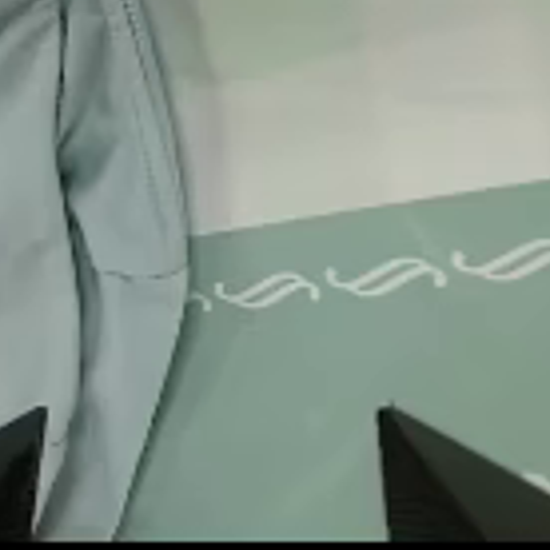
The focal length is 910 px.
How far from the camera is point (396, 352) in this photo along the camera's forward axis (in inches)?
9.93

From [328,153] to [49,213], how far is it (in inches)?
3.86

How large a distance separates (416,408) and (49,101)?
14.3cm

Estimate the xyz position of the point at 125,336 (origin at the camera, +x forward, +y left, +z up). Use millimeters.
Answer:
(288, 47, -20)

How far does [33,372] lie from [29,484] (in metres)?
0.134

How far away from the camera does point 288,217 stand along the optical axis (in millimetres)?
255

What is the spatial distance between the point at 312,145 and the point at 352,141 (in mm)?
11

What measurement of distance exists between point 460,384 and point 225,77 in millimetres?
105

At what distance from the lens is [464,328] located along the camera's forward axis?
243mm

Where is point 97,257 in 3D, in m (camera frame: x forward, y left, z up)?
(0.286, 0.056, 0.006)

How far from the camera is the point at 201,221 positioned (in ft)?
0.877

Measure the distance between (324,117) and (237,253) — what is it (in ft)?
0.157

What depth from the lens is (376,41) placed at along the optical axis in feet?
0.762

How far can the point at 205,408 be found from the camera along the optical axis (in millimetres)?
283

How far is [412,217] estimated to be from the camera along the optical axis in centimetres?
24.1

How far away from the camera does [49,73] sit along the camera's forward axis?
276 millimetres

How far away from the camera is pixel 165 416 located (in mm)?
290

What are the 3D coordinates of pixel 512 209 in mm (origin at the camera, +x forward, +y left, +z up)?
(231, -58, 16)
